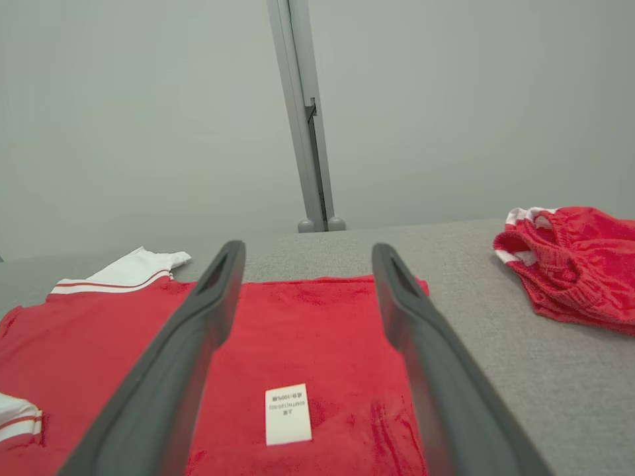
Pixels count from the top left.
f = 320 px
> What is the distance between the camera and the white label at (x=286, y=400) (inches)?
About 7.6 inches.
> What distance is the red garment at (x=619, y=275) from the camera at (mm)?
244 millimeters or so.
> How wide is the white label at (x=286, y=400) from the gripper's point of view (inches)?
Around 1.0 inches, I'd say.
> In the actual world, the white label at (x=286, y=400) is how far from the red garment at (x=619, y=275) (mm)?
Just about 269 millimeters.
